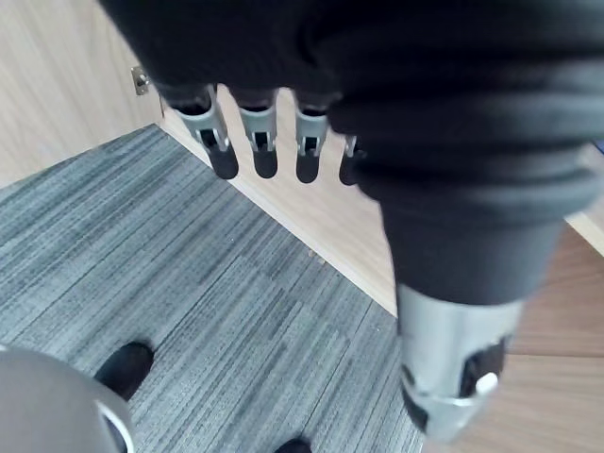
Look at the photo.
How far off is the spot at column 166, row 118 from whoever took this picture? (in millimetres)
568 millimetres
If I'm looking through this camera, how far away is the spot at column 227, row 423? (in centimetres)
50.1 centimetres
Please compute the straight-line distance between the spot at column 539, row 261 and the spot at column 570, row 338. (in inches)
22.7 inches
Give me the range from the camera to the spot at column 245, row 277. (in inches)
23.1 inches
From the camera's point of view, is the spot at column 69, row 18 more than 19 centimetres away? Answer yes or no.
yes
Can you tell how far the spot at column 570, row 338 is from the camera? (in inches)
17.6 inches
